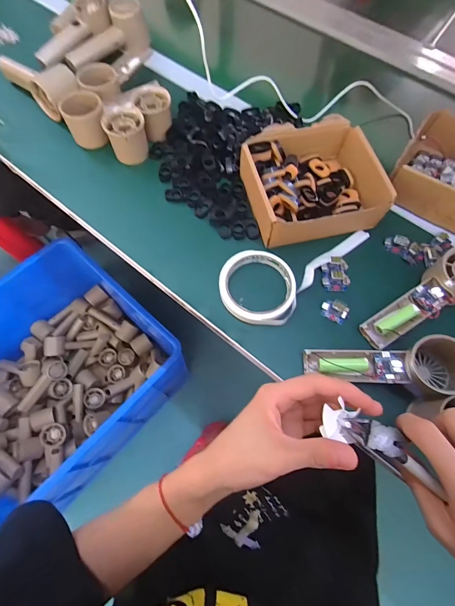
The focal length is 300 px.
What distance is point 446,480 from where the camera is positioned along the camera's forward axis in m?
0.20

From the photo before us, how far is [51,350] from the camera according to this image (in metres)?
0.90

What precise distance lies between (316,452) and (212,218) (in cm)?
30.8

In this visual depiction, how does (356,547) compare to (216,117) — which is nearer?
(356,547)

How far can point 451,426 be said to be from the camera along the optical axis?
0.22 metres

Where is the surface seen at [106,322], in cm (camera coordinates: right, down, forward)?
(-37.9, 6.2, 94.1)

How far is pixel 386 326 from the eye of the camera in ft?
1.14

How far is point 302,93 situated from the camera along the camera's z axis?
1181 millimetres

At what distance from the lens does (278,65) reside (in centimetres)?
113.9

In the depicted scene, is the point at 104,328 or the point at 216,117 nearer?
the point at 216,117

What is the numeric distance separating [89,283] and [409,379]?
0.90m

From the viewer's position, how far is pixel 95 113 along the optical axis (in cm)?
43.8

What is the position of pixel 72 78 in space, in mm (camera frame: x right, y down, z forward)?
(-227, -330, 442)

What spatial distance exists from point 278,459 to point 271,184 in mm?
334

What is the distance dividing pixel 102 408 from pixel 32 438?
185 mm

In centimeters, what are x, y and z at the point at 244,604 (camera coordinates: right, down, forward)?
(1.6, 27.7, 27.7)

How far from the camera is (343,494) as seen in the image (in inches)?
17.56

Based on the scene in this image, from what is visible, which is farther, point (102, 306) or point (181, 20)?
point (181, 20)

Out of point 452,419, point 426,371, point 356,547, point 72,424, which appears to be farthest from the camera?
point 72,424

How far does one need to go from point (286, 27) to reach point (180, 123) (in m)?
0.95

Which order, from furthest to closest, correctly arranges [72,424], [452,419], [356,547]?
[72,424]
[356,547]
[452,419]

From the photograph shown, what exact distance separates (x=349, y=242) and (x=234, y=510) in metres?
0.37

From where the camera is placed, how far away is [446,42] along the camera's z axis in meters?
0.75
